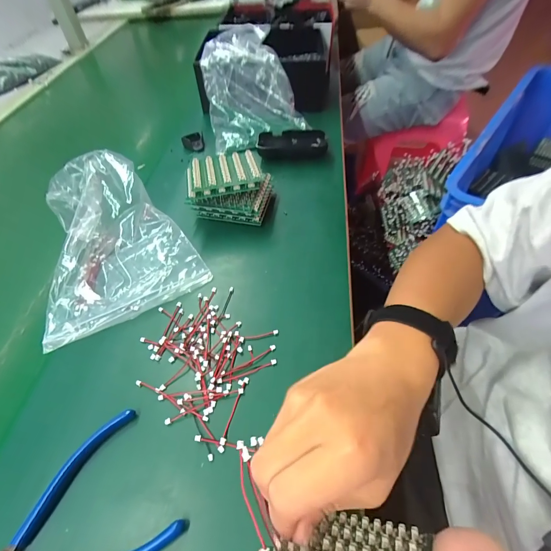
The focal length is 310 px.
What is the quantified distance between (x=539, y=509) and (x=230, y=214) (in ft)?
1.42

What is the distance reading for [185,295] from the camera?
0.35 meters

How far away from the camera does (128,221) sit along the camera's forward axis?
385 mm

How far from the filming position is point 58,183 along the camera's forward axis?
0.39 m

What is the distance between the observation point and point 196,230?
0.42 m

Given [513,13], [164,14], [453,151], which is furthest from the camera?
[164,14]

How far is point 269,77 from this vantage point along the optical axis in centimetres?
53.8

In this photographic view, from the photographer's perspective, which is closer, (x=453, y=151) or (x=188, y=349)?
(x=188, y=349)

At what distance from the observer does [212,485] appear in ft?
0.80

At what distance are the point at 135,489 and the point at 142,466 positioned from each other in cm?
1.5

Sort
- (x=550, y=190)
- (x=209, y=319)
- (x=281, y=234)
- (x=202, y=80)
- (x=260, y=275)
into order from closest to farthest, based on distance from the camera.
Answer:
1. (x=550, y=190)
2. (x=209, y=319)
3. (x=260, y=275)
4. (x=281, y=234)
5. (x=202, y=80)

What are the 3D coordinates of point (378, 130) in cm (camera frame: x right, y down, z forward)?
(36.3, -51.2, 110.7)

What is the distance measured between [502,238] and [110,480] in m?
0.38

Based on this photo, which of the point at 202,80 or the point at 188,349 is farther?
the point at 202,80

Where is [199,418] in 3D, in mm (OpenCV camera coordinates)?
(-66, 124, 271)

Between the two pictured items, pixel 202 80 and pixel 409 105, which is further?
pixel 409 105

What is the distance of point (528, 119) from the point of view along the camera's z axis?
2.576 ft

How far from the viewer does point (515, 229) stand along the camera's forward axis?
268mm

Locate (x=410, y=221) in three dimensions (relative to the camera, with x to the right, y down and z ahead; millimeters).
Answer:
(361, -145, 843)

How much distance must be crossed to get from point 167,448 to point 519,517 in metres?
0.33

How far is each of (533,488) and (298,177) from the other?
1.467 ft

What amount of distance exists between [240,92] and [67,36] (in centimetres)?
75.5

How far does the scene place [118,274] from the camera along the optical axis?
1.169 feet
